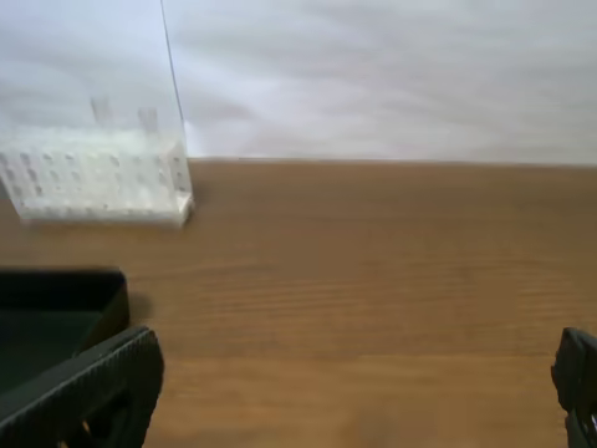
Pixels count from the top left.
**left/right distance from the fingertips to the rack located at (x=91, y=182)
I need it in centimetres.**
Left 30.5 centimetres

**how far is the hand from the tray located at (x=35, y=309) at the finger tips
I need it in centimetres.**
Approx. 34.8 centimetres

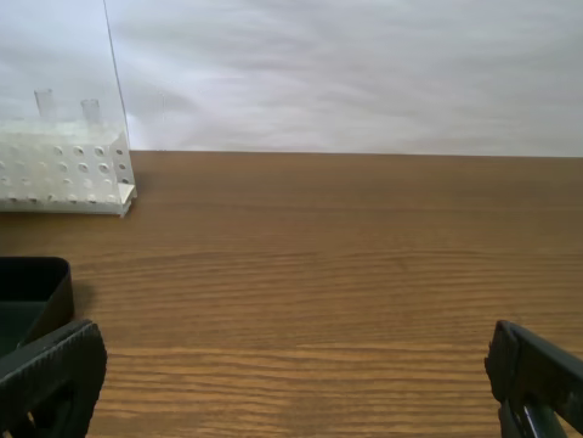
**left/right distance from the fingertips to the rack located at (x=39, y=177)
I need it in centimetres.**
Left 30.1 centimetres

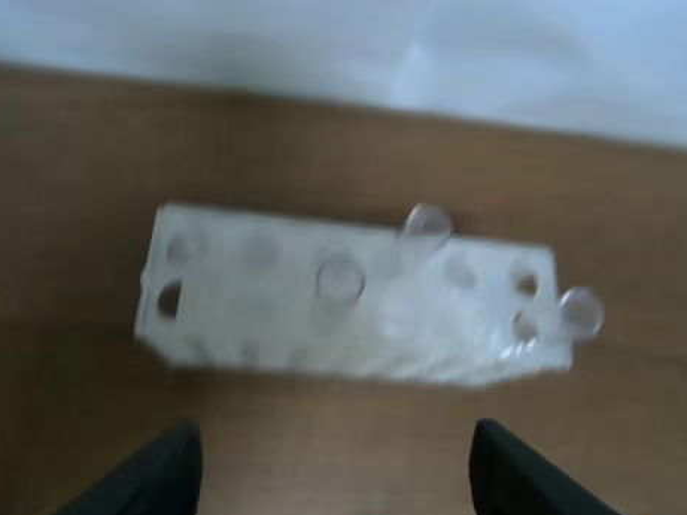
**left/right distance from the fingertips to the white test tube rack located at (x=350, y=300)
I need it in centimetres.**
Right 0.4 centimetres

